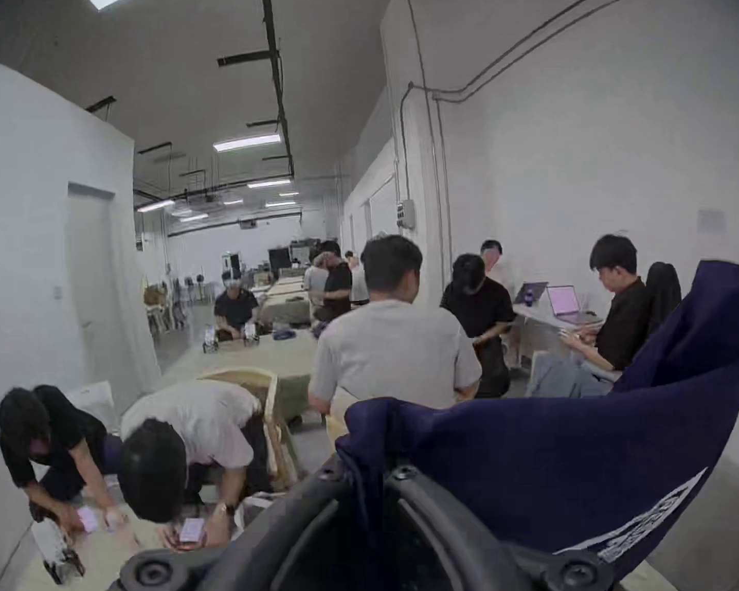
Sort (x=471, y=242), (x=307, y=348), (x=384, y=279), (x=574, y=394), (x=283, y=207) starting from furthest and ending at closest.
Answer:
(x=283, y=207) → (x=471, y=242) → (x=307, y=348) → (x=384, y=279) → (x=574, y=394)

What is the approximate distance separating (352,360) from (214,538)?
0.708m

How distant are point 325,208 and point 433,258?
403.8cm

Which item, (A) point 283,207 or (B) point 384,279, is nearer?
(B) point 384,279

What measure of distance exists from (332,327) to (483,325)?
4.440 ft

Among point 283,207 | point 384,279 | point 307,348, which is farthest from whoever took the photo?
point 283,207

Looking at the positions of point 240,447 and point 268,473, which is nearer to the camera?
point 240,447

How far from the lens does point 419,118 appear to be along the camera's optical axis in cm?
332.3

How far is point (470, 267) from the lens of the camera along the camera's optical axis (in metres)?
1.810

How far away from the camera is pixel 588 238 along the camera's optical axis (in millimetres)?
1845

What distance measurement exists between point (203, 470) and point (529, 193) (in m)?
3.136

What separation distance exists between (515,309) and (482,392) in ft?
2.910

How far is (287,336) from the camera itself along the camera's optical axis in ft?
9.071

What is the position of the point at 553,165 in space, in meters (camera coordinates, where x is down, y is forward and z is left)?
(-1.177, 2.083, -1.575)

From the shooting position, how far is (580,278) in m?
1.959

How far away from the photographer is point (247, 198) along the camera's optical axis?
6.289 meters

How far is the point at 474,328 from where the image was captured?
6.400 feet

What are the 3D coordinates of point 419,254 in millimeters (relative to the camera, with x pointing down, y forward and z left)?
(-147, 1031, -177)

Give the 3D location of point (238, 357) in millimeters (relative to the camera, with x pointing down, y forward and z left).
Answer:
(496, 2257, 1099)

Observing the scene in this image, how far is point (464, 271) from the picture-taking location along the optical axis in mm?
1828

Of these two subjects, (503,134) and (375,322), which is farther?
(503,134)

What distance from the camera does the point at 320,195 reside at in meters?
6.726

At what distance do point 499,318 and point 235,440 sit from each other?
1788 mm
